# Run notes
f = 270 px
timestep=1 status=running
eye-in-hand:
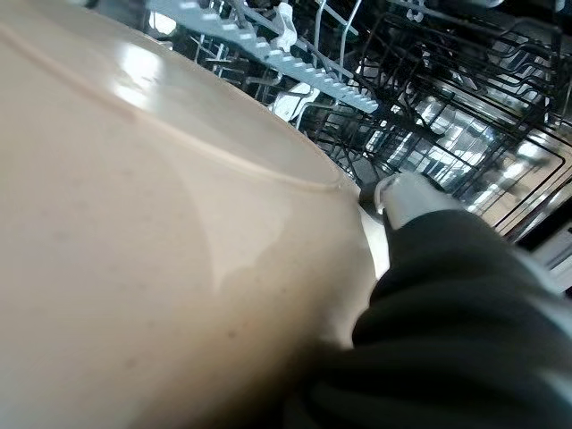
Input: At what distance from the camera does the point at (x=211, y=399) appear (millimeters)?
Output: 50 mm
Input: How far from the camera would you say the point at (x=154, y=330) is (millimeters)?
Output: 47 mm
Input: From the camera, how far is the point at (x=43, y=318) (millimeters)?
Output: 40 mm
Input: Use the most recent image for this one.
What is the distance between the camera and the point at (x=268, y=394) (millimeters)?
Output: 57 mm
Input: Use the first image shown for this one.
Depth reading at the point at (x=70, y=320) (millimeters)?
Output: 42 mm
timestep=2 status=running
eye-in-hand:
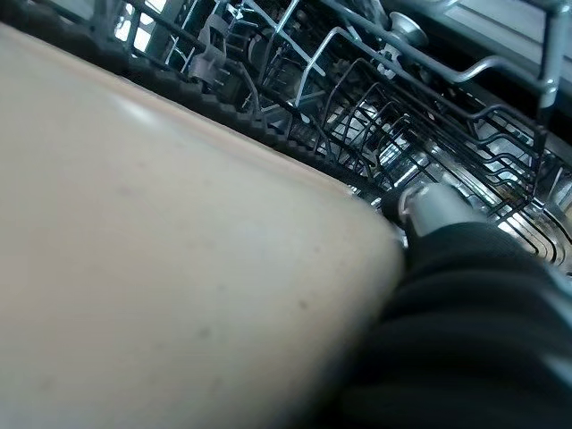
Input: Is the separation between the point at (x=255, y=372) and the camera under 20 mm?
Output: no
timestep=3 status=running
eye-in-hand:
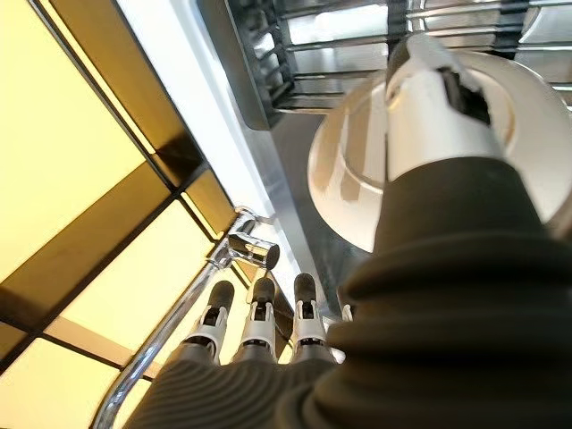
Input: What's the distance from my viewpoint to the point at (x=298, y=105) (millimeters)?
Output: 295 mm
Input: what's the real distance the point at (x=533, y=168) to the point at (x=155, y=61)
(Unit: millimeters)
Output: 351 mm
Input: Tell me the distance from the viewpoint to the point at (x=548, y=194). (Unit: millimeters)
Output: 155 mm
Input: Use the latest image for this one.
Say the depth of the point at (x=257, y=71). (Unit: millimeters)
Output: 264 mm
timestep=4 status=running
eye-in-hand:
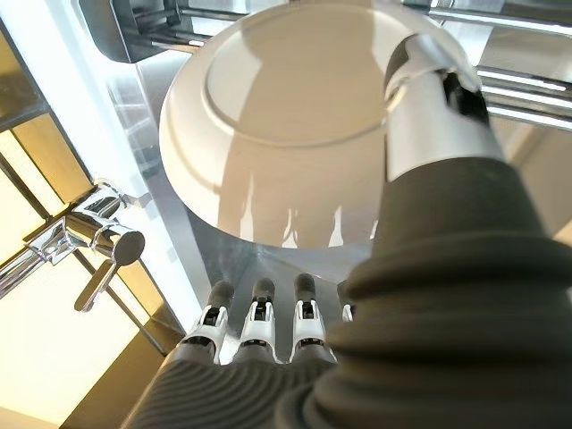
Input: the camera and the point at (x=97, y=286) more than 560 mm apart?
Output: no
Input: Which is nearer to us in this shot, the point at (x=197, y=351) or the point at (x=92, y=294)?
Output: the point at (x=197, y=351)
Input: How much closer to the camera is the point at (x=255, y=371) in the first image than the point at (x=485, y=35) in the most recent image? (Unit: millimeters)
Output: 128 mm
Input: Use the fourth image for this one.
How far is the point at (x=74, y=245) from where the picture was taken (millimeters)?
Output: 270 mm
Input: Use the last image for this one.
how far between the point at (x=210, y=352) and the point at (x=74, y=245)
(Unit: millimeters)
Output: 261 mm
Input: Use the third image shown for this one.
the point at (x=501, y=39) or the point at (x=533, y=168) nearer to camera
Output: the point at (x=533, y=168)
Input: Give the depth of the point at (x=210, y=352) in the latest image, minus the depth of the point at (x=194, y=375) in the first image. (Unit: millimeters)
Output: 34 mm
